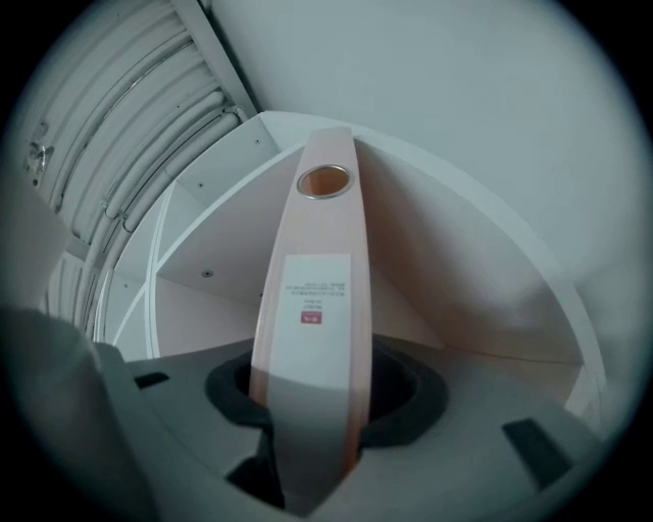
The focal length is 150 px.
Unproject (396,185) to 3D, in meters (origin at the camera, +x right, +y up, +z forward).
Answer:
(0.058, 0.061, 0.114)

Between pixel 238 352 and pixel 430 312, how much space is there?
23.7cm

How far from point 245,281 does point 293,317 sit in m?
0.19

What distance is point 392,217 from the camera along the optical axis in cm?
14.7

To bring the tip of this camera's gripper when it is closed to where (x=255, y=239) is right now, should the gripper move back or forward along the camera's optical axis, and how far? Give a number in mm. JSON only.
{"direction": "forward", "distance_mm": 71}

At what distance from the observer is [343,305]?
6.5cm

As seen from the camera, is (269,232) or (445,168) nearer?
(445,168)

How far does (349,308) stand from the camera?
0.07 meters

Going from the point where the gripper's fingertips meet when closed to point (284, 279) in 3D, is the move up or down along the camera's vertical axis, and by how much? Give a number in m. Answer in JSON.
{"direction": "up", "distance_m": 0.043}

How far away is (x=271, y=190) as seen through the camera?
14.7 centimetres

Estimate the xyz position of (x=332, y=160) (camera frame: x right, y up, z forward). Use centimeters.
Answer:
(0.5, 7.3, 10.4)

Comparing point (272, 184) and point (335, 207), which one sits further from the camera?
point (272, 184)

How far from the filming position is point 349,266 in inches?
2.89

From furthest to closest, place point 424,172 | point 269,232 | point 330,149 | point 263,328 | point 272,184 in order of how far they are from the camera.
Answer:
point 269,232
point 272,184
point 330,149
point 424,172
point 263,328

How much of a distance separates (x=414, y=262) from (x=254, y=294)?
0.25m

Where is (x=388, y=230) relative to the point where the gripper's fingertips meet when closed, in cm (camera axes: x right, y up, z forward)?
(7.9, 8.5, 6.3)

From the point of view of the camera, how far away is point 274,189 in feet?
0.49

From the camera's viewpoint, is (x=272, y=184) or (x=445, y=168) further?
(x=272, y=184)

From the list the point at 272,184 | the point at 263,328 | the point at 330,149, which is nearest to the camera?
the point at 263,328

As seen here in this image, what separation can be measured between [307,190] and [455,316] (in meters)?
0.20

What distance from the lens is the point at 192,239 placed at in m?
0.13

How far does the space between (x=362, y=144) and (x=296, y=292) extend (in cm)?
13.1

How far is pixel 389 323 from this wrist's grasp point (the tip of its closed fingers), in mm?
188

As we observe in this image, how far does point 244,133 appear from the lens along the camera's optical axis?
0.28 m

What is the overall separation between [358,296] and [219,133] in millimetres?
1030

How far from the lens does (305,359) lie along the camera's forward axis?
5.7cm

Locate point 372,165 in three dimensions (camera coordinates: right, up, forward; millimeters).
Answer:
(42, 82, 121)
